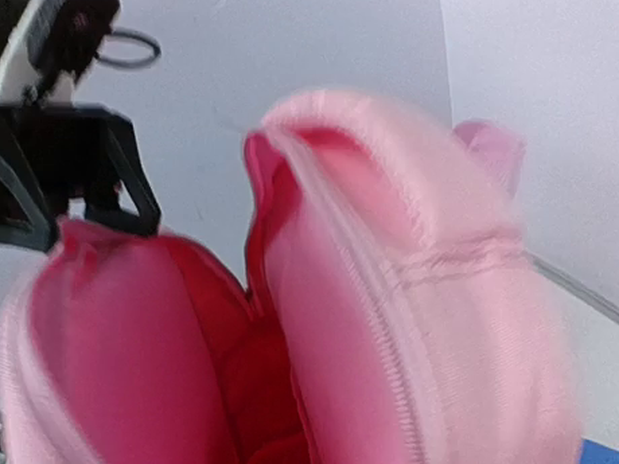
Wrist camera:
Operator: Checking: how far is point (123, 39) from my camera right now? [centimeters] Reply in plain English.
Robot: Point (123, 39) has a depth from the camera of 50.3 cm.
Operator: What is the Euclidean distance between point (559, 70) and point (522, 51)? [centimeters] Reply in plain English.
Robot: Point (559, 70) and point (522, 51) sit about 6.8 cm from each other.
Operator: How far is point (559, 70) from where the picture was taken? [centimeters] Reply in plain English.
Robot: The camera is separated from point (559, 70) by 56.4 cm.
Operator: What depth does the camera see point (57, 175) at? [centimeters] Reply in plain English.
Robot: Seen from the camera, point (57, 175) lies at a depth of 23.4 cm.
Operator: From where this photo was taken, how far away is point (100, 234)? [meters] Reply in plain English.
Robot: Point (100, 234) has a depth from the camera of 0.206 m.
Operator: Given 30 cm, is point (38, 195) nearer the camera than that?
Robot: Yes
